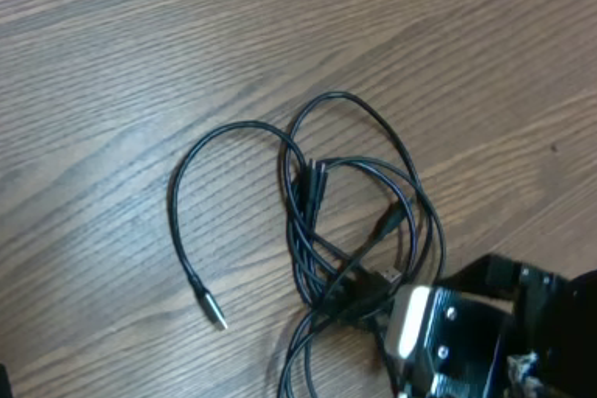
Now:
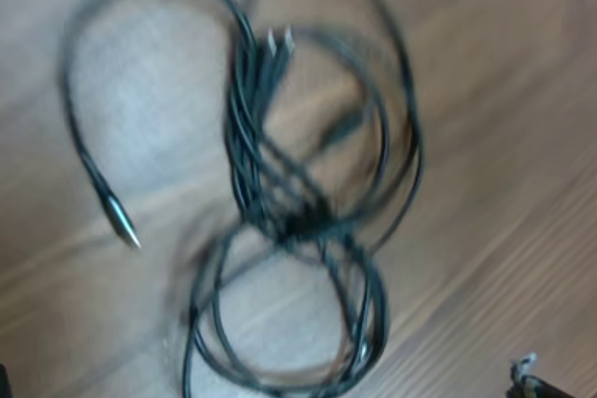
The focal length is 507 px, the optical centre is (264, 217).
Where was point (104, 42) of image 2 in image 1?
[193, 165]
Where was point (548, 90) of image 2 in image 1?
[526, 227]
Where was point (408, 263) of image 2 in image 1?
hidden
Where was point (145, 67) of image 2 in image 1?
[220, 186]
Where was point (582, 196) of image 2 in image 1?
hidden
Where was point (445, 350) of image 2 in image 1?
out of view
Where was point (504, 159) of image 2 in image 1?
hidden
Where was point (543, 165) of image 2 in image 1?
hidden
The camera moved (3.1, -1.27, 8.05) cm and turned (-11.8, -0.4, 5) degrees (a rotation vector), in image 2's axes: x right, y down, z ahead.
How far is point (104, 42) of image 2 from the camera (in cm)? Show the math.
Same point in image 1: (193, 165)
Lens distortion: small
Corrected for the turn = (193, 165) rotated by (11.8, 0.4, -5) degrees = (185, 63)
Shift in x = 185 - 104 = 81 px
Pixels from centre = 185 - 264 = -79 px
Depth = (focal length × move right - pixels from centre × move ahead) / shift = (507 × 3.1 - (-79) × 8.05) / 81 = (1571.7 - (-635.95)) / 81 = 2207.65 / 81 = 27.3 cm
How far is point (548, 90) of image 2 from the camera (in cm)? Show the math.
Same point in image 1: (526, 227)
Lens distortion: small
Corrected for the turn = (526, 227) rotated by (11.8, 0.4, -5) degrees = (532, 98)
Shift in x = 532 - 548 = -16 px
Pixels from centre = 532 - 264 = 268 px
Depth = (focal length × move right - pixels from centre × move ahead) / shift = (507 × 3.1 - 268 × 8.05) / (-16) = (1571.7 - 2157.4) / (-16) = -585.7 / (-16) = 36.6 cm
